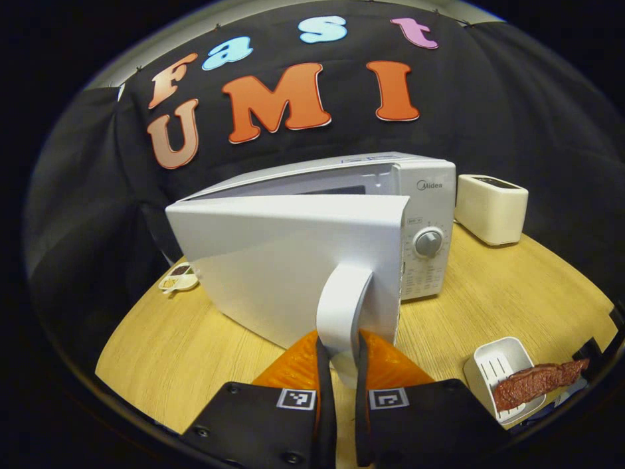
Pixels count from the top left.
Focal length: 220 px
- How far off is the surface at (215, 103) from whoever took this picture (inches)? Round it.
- 23 in
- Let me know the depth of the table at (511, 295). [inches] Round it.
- 9 in
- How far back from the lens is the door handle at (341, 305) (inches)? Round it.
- 4 in
